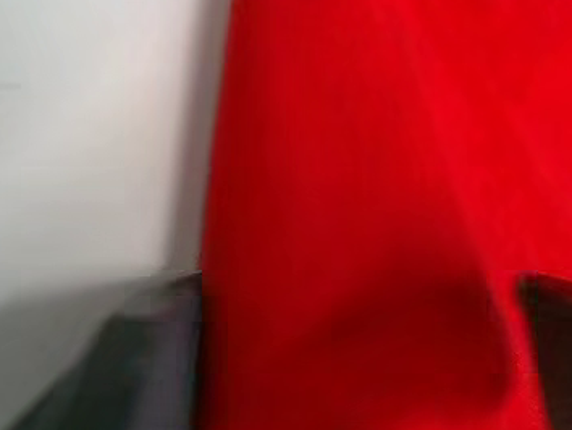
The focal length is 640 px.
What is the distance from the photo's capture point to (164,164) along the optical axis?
3.97 inches

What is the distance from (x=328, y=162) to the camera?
0.338ft

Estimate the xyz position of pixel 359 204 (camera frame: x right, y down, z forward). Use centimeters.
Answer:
(1.2, -0.2, 10.3)

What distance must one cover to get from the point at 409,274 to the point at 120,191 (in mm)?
47

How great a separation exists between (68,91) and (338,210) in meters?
0.044

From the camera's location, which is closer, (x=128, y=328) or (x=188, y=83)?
(x=128, y=328)

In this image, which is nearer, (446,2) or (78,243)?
(78,243)

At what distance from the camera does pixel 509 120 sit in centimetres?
15.4

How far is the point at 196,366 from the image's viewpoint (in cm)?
9.0

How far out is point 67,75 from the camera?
9.7cm

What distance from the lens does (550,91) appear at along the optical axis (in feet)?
0.530

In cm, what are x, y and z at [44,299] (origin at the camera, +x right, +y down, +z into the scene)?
(-3.3, 1.2, 8.9)

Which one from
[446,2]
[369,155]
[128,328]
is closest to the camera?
[128,328]

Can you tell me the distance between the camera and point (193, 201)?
102mm

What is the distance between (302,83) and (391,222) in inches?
1.06

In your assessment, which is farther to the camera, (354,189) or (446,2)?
(446,2)

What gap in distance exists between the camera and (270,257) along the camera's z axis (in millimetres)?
97

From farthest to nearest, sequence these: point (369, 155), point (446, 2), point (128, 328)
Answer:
1. point (446, 2)
2. point (369, 155)
3. point (128, 328)

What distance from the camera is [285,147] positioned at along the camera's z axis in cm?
10.2

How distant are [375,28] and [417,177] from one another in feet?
0.088

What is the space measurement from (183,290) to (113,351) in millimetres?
21

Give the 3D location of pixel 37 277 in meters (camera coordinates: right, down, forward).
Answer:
(-0.034, 0.009, 0.089)

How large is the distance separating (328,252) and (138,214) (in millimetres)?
30
